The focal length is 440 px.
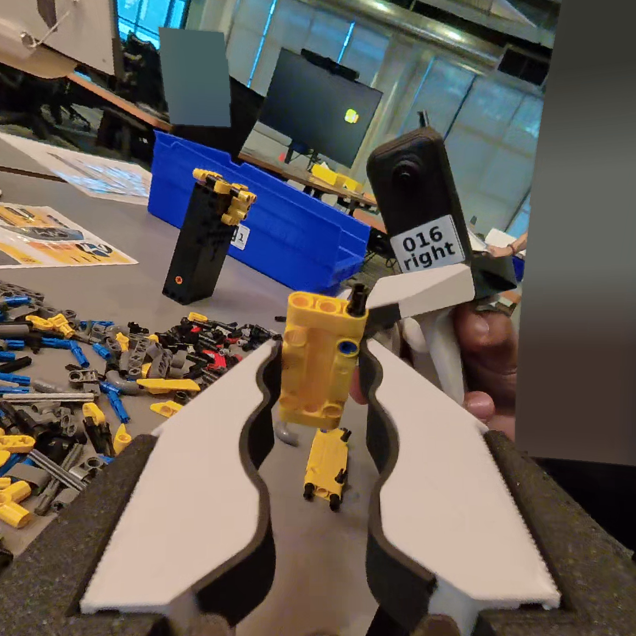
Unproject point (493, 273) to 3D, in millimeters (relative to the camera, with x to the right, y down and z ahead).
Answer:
(76, -18, 195)

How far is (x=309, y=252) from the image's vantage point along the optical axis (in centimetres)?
59.6

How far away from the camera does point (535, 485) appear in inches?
3.05

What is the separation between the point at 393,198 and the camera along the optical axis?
278 millimetres

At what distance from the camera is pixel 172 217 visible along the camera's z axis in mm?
649

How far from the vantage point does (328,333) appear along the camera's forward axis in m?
0.135

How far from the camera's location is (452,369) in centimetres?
18.3

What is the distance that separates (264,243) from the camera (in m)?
0.615

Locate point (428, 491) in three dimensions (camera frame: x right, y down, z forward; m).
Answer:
(0.020, 0.032, 0.076)

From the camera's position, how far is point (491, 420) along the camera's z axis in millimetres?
240

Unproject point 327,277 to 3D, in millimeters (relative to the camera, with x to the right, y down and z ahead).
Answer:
(12, -50, 596)

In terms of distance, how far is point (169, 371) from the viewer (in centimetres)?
29.6
